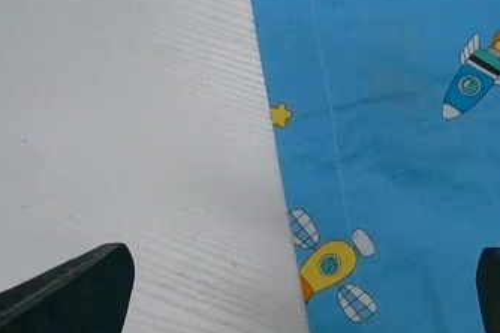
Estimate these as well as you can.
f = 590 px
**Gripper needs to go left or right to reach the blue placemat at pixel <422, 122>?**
Right, judging by the image.

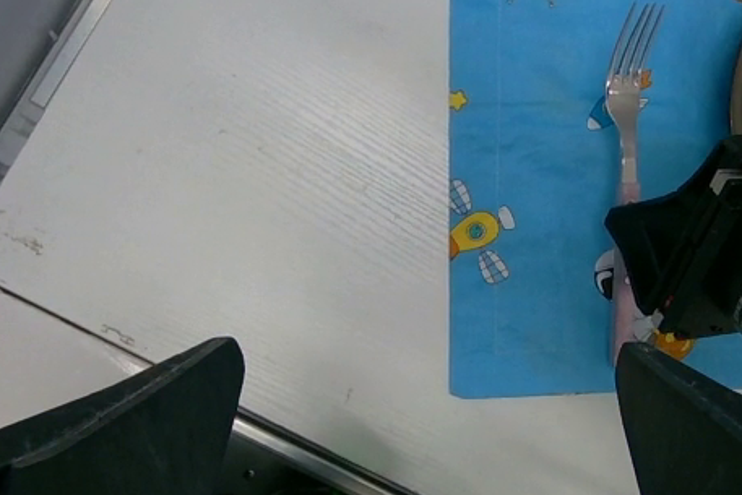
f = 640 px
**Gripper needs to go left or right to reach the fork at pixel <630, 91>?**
Right, judging by the image.

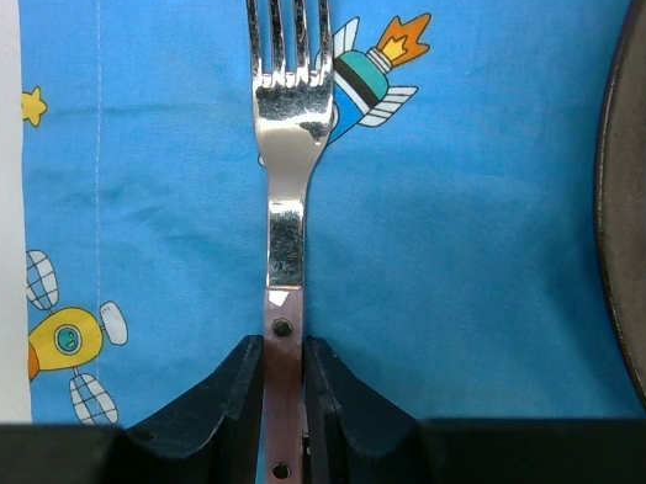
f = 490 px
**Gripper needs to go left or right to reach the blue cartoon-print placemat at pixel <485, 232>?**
Right, judging by the image.

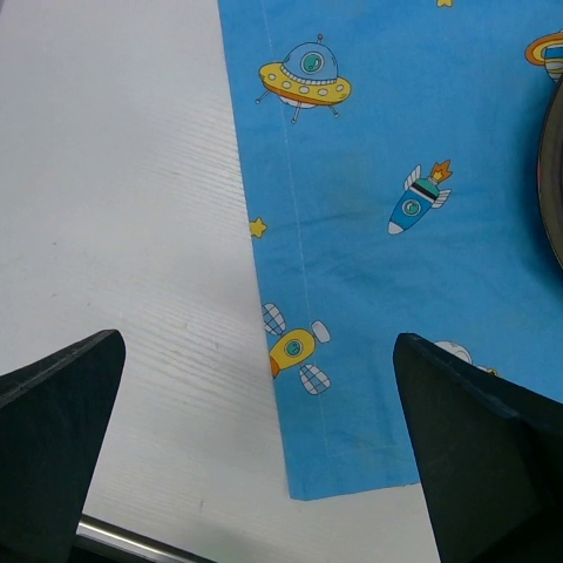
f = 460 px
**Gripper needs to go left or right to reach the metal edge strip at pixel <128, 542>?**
Left, judging by the image.

